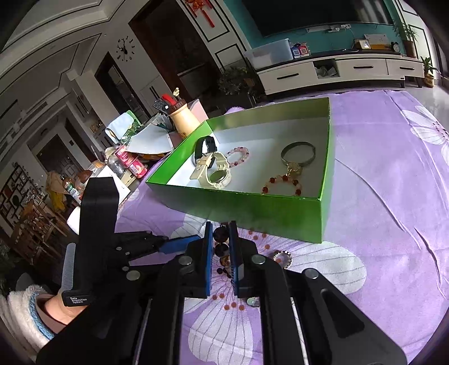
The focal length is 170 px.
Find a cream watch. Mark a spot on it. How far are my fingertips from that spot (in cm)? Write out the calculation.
Where the fingertips would meet: pixel (223, 230), depth ≈ 12.9 cm
Cream watch: pixel (219, 179), depth ≈ 28.9 cm
Forward = object depth − fingertip depth = 28.9 − 12.9 = 16.0 cm
Right of the fingertips ≈ -0.6 cm
Down from the fingertips ≈ -4.2 cm
Distance = √(forward² + right² + down²) = √(16.0² + (-0.6)² + (-4.2)²) = 16.6 cm
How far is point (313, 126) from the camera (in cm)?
25.9
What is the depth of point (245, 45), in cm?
152.2
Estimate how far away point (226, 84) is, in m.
1.769
